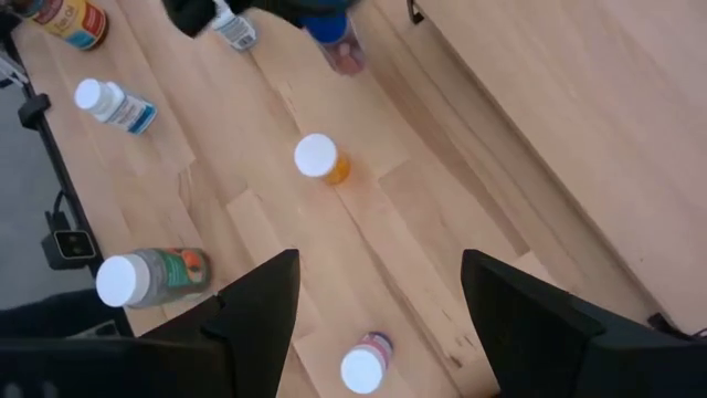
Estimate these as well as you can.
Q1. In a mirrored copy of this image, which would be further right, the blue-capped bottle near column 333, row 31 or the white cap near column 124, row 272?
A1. The white cap.

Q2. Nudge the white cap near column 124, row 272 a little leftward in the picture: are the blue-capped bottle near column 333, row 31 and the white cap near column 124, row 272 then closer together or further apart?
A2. Further apart.

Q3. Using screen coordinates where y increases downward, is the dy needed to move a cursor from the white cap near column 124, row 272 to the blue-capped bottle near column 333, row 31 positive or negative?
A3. Negative.

